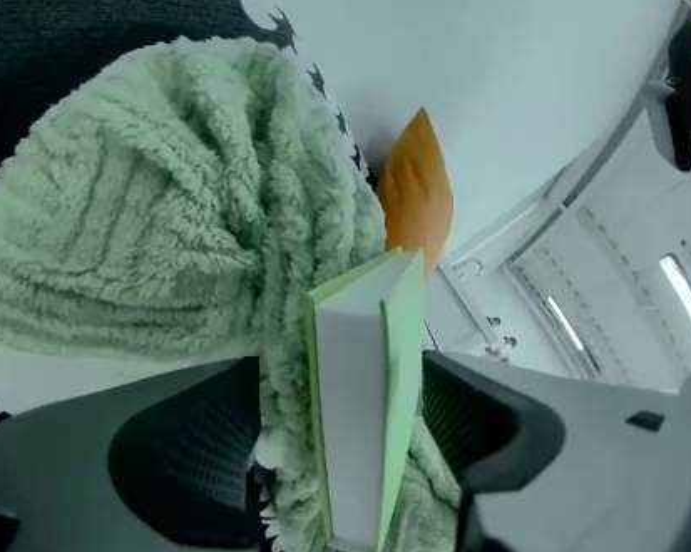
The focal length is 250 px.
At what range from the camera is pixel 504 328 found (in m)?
4.681

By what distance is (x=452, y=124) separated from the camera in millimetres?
438

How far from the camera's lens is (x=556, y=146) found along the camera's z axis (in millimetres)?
841

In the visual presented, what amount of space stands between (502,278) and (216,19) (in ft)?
19.219

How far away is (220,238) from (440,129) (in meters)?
0.498

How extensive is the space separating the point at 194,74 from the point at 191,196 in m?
0.057

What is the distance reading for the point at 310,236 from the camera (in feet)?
0.432

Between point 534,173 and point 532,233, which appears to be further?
point 532,233

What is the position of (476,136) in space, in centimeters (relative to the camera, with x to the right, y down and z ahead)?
(32.0, -32.7, 51.2)

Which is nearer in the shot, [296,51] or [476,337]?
[296,51]

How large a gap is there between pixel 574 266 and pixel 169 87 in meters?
4.759

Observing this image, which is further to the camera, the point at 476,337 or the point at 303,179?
the point at 476,337

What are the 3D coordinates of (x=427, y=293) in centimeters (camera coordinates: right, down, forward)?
(38.2, 8.8, 116.7)

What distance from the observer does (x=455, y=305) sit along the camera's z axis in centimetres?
111.8

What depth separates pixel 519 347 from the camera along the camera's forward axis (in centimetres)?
453.9

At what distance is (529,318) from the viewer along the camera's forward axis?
179.54 inches

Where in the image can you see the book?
(365,408)

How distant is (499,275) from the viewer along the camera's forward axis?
491.9cm
